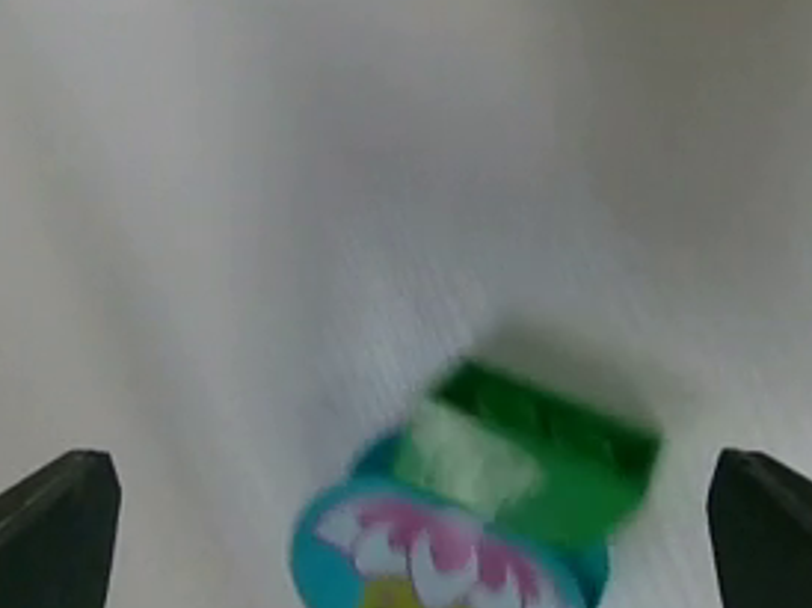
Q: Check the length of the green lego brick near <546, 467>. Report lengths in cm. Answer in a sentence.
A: It's about 5 cm long.
